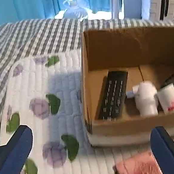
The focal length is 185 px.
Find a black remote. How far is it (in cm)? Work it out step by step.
Position in the image: (113, 95)
Opposite edges: (102, 92), (125, 98)
Size in pixels = √((125 − 102)² + (98 − 92)²) = 24 px
True size ≈ 4.5 cm
Distance from the camera = focal length × true size / size in pixels = 185 × 4.5 / 24 = 34.7 cm
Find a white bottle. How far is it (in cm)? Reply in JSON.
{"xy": [145, 98], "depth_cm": 30.8}
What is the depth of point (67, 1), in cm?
150.6
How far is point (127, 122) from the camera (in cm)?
20.7
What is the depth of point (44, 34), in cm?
49.2
